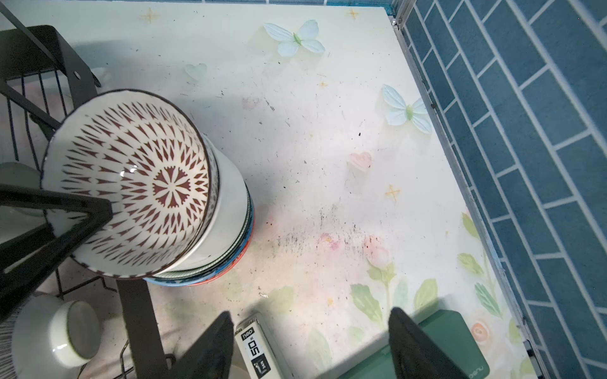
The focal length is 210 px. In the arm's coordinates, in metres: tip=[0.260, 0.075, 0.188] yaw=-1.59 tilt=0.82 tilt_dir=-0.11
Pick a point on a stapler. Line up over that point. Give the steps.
Stapler: pixel (256, 347)
Where the gripper would land: (292, 295)
Offset right in the picture ≈ -0.035 m
Offset up in the picture ≈ -0.042 m
Picture right, in the arm's axes = (cos(yaw), sin(yaw)) = (cos(-1.59), sin(-1.59)) = (-0.019, -1.000)
Picture up, in the arm's axes = (-sin(yaw), cos(yaw)) = (1.000, -0.019)
Move = offset right × picture right + offset up × picture up = -0.035 × (-0.019, -1.000) + (-0.042) × (1.000, -0.019) = (-0.041, 0.036) m
New position = tip + move = (0.260, 0.075) + (-0.041, 0.036) = (0.219, 0.111) m
Distance to move = √((-0.041)² + 0.036²) = 0.055 m
Already lined up (within 0.02 m)? 0.055 ≥ 0.02, so no
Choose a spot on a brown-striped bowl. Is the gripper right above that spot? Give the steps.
Brown-striped bowl: pixel (55, 331)
Where the gripper would land: (292, 295)
Offset right in the picture ≈ -0.180 m
Offset up in the picture ≈ -0.016 m
Picture right, in the arm's axes = (cos(yaw), sin(yaw)) = (cos(-1.59), sin(-1.59)) = (-0.019, -1.000)
Picture up, in the arm's axes = (-sin(yaw), cos(yaw)) = (1.000, -0.019)
Move = offset right × picture right + offset up × picture up = -0.180 × (-0.019, -1.000) + (-0.016) × (1.000, -0.019) = (-0.013, 0.180) m
New position = tip + move = (0.260, 0.075) + (-0.013, 0.180) = (0.247, 0.255) m
Distance to move = √((-0.013)² + 0.180²) = 0.180 m
Lined up (within 0.02 m)? 0.180 ≥ 0.02, so no
